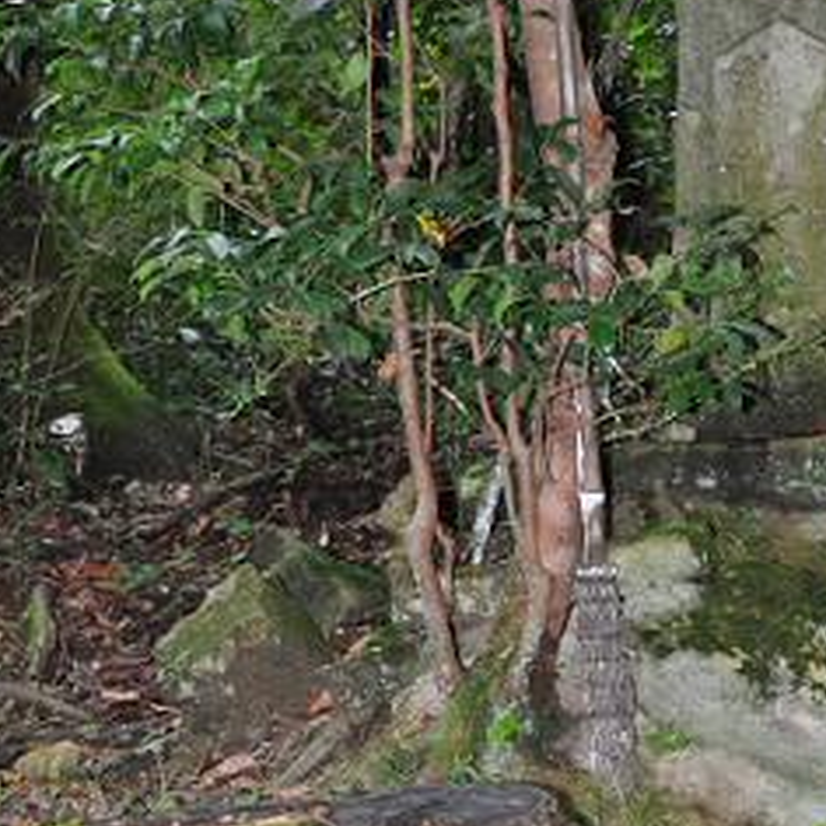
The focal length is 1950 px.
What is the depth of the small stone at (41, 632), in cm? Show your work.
Edge pixels: (41, 582), (41, 681)
Physical size ≈ 29.8 cm
Size in the image = 681 − 582 = 99 px
Depth = focal length × physical size ÷ size in the image = 1950 × 29.8 ÷ 99 = 587.0 cm
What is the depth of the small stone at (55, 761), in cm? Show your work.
Edge pixels: (13, 770), (87, 755)
Physical size ≈ 19.6 cm
Size in the image = √((87 − 13)² + (770 − 755)²) = 76 px
Depth = focal length × physical size ÷ size in the image = 1950 × 19.6 ÷ 76 = 502.9 cm
